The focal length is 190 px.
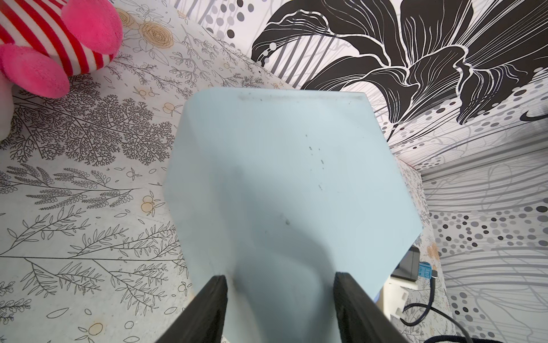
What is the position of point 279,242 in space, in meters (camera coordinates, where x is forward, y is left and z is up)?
(0.087, -0.001, -0.029)

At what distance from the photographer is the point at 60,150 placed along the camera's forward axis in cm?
17.9

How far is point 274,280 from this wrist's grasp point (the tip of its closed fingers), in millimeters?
17

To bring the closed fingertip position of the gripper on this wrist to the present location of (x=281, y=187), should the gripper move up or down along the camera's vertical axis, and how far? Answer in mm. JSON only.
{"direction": "up", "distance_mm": 43}

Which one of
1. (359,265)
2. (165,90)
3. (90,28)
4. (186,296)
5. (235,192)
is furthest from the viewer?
(165,90)

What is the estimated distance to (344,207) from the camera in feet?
0.40

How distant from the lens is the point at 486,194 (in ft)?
1.84

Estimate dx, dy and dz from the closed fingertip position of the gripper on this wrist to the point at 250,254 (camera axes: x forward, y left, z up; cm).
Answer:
(-1.5, 1.1, 1.9)

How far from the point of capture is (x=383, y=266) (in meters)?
0.13

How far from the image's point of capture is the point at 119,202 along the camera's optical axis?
191 mm

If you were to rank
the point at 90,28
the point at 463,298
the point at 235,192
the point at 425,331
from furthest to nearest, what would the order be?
1. the point at 463,298
2. the point at 425,331
3. the point at 90,28
4. the point at 235,192

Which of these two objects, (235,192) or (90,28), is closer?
(235,192)

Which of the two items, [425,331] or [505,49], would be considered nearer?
[505,49]

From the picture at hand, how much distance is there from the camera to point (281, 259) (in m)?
0.08

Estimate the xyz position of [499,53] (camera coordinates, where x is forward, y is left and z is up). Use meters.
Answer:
(0.339, -0.391, 0.197)

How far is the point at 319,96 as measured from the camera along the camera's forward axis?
0.14 meters

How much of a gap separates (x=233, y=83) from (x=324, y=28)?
17.2cm

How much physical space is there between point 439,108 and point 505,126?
0.656 feet

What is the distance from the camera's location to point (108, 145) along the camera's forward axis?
0.655 feet

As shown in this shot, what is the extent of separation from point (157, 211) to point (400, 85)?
48.0 cm

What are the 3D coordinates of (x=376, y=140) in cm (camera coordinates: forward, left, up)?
(17.7, -9.1, 2.8)

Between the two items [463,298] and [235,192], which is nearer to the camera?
[235,192]

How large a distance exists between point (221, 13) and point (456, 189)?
0.78m

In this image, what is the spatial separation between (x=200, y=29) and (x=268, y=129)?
0.30 metres

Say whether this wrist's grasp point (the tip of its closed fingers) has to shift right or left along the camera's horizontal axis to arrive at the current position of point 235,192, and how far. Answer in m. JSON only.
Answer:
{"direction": "left", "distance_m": 0.019}

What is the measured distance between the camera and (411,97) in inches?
16.85

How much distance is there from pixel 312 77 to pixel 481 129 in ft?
1.58
